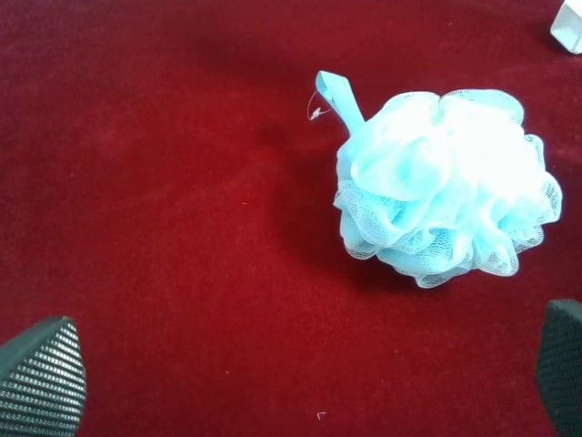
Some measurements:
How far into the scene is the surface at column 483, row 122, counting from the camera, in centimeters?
Roughly 35.0 cm from the viewpoint.
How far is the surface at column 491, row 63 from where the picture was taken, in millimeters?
540 mm, roughly.
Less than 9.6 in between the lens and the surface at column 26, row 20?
No
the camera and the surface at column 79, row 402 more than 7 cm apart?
Yes
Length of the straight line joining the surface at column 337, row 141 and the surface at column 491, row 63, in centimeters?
Somewhere around 18.5 cm.
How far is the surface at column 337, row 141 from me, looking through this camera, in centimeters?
Depth: 47.7 cm.
